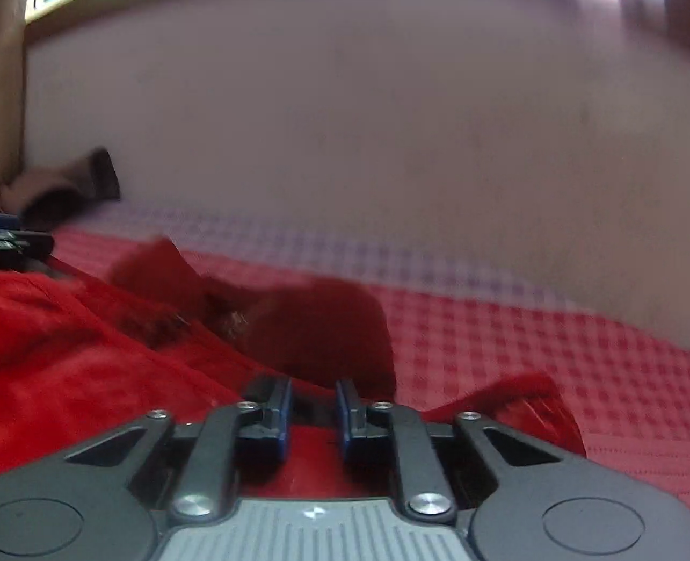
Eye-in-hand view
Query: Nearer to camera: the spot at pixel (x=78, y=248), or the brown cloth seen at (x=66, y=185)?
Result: The spot at pixel (x=78, y=248) is nearer.
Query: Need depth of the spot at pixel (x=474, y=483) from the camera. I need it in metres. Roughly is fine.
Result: That's 0.07 metres.
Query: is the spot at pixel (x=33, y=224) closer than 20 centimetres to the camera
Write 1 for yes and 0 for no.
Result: 0
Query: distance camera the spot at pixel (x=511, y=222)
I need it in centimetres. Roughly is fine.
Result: Depth: 42 centimetres.
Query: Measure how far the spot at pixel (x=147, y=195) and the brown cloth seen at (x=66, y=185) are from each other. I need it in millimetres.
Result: Estimated: 141 millimetres.
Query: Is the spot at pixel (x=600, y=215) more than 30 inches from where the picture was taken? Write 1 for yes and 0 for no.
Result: 0
